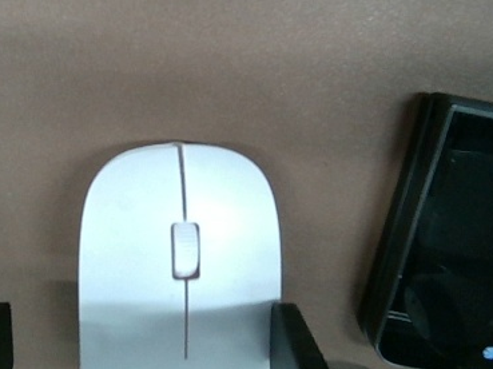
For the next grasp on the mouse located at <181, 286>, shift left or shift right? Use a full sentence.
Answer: The mouse located at <181, 286> lies to the gripper's right.
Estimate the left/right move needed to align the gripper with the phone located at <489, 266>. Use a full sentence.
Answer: Laterally, the phone located at <489, 266> lies away from the gripper tips by 105 millimeters to the right.
